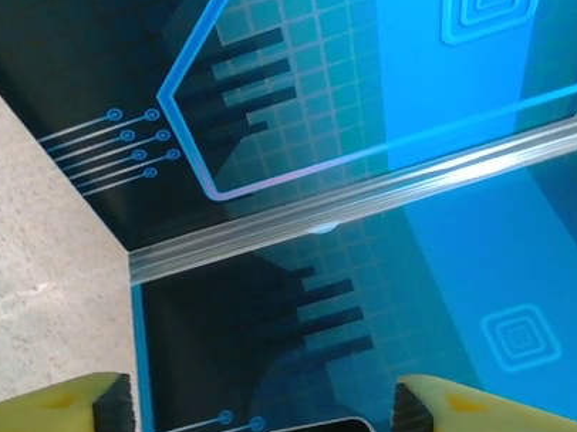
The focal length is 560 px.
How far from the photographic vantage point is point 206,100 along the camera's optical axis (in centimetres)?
65.0

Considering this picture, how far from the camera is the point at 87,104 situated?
60.8cm

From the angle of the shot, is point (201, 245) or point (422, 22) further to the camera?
point (201, 245)

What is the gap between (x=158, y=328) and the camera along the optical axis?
2.659ft

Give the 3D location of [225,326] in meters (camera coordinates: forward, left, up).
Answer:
(0.794, 0.091, -0.157)

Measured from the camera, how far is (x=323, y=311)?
2.549 feet

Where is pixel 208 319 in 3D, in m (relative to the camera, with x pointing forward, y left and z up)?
(0.805, 0.118, -0.150)

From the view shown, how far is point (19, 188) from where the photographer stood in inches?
20.72

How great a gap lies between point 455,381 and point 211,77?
1.538 feet

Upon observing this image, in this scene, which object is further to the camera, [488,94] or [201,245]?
[201,245]

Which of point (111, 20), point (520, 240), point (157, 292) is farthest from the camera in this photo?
point (157, 292)

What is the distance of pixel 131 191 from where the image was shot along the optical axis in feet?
2.427

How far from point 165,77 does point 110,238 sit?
25.4cm

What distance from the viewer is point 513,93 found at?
768mm

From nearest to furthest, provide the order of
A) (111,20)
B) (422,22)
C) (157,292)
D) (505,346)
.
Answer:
(111,20) < (422,22) < (505,346) < (157,292)

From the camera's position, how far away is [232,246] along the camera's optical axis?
2.770 feet

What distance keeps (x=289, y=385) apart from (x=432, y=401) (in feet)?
2.226

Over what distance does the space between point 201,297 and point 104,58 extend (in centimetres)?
39.1

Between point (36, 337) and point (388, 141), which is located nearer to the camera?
point (36, 337)

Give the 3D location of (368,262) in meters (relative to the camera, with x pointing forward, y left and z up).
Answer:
(0.804, -0.114, -0.066)

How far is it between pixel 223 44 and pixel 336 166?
0.919 ft

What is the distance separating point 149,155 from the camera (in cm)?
69.8

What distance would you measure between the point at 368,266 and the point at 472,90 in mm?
278
